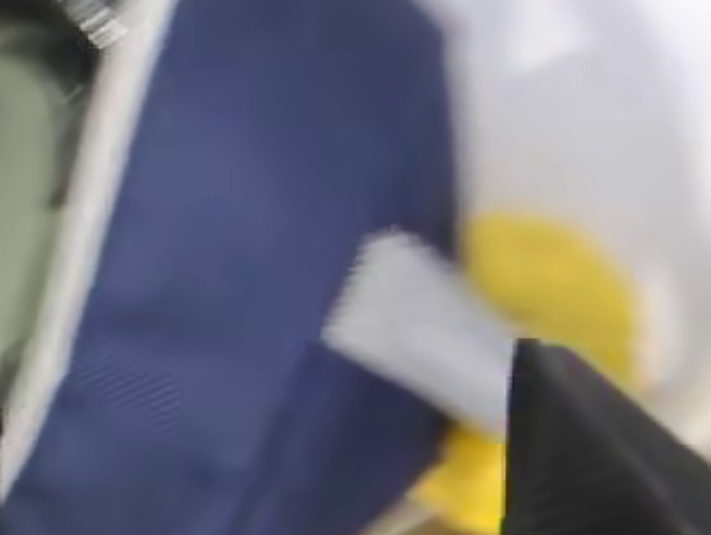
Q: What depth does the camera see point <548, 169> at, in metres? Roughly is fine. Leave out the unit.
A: 0.26
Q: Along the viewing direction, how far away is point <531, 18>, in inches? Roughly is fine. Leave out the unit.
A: 10
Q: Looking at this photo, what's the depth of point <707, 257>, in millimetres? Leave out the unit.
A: 255
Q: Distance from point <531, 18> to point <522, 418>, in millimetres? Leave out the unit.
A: 166
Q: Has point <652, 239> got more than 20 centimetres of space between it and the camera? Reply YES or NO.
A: YES
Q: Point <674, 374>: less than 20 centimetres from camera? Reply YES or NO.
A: NO
